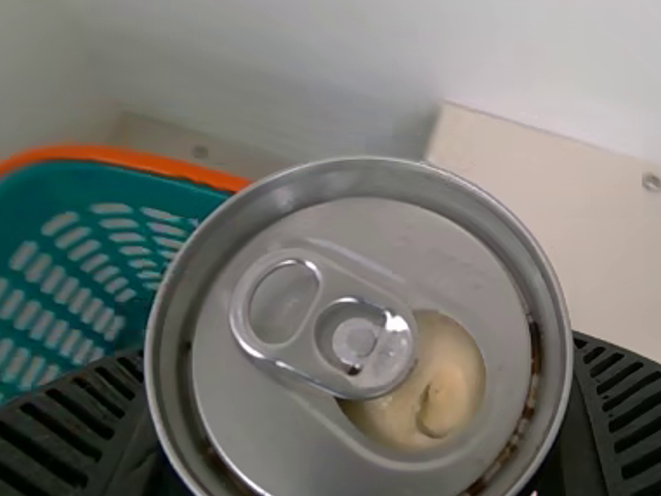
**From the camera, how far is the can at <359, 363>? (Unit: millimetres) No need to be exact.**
98 mm

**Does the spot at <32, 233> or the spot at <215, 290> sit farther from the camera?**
the spot at <32, 233>

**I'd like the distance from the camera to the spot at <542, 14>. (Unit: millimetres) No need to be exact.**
427 mm

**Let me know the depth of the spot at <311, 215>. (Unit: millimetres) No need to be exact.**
112 mm

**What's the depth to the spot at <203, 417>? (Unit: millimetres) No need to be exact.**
100 mm

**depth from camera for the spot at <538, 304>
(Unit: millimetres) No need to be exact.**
103 mm

